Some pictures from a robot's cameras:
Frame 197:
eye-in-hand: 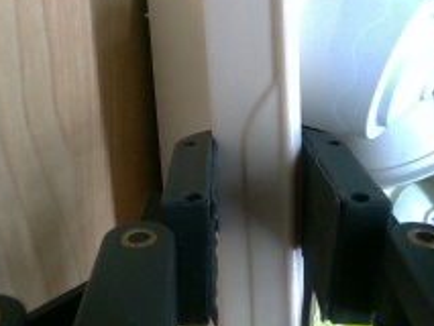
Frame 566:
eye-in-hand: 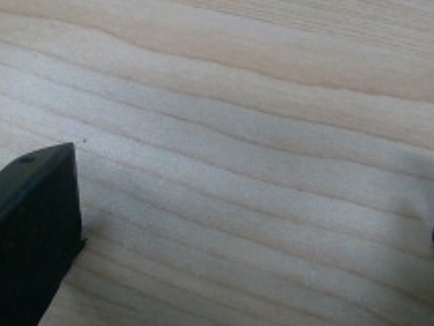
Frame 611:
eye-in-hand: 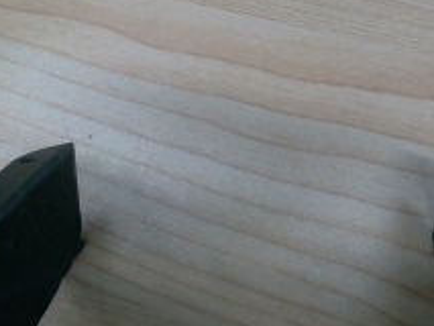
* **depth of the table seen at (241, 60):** 12.3 centimetres
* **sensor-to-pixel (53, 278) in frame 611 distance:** 7.9 centimetres
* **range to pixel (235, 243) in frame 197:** 9.4 centimetres
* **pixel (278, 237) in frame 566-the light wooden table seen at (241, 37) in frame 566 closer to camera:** pixel (278, 237) in frame 566
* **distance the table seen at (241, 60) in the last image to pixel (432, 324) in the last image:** 7.9 centimetres
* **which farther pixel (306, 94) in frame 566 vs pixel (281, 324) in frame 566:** pixel (306, 94) in frame 566
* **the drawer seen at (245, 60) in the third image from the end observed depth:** 8.3 centimetres
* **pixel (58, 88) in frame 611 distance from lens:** 11.9 centimetres
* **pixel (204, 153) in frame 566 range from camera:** 11.0 centimetres
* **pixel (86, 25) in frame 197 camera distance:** 12.4 centimetres
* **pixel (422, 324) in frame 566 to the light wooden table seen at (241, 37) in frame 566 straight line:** 8.5 centimetres
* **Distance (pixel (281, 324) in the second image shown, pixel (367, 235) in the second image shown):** 2.8 centimetres
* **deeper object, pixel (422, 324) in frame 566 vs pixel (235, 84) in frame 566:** pixel (235, 84) in frame 566
